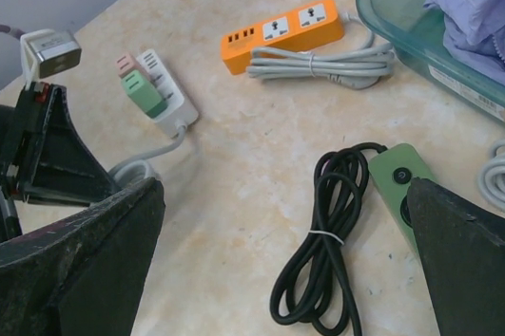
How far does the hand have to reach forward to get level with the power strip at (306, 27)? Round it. 34 cm.
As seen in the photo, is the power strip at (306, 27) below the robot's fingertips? No.
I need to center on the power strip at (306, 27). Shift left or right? Right!
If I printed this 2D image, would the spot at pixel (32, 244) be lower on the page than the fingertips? Yes.
